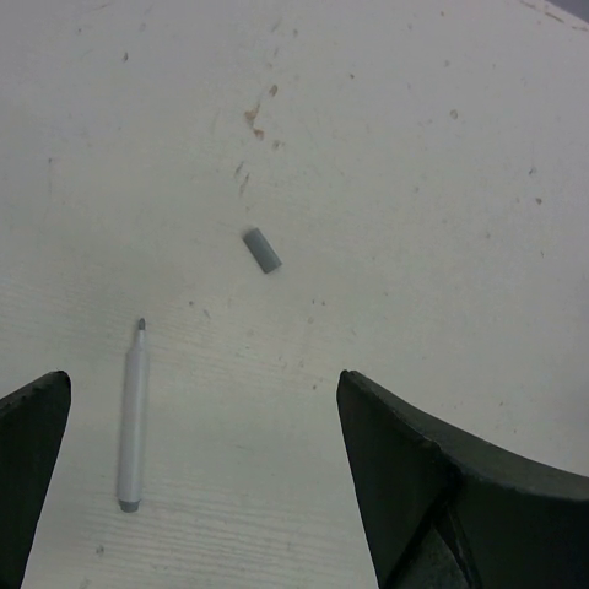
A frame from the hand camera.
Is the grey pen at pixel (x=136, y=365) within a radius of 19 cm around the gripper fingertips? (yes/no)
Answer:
yes
